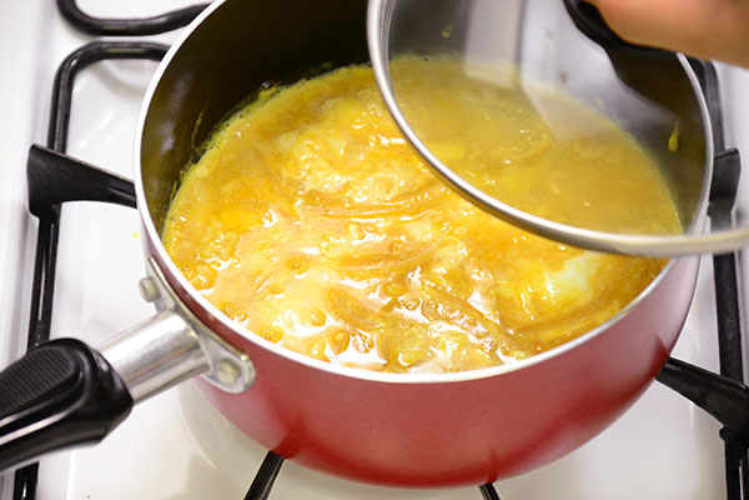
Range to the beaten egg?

About 50.5cm.

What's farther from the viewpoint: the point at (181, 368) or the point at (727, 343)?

The point at (727, 343).

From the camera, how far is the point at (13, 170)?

About 54.4cm.

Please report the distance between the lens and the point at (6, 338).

About 50.5cm.

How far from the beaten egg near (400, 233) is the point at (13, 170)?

About 14.0cm.

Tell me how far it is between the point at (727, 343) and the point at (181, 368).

About 19.2cm.

